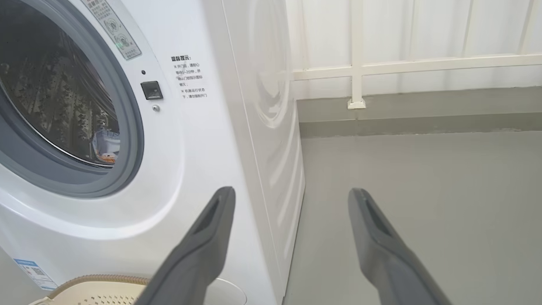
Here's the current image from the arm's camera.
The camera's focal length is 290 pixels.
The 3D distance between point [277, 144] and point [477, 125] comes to 31.8 in.
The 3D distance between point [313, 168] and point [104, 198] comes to 23.5 in.
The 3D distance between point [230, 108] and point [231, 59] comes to 2.2 in.
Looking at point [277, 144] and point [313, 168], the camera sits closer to point [277, 144].
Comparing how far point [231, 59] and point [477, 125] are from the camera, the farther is point [477, 125].
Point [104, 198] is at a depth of 18.5 in.
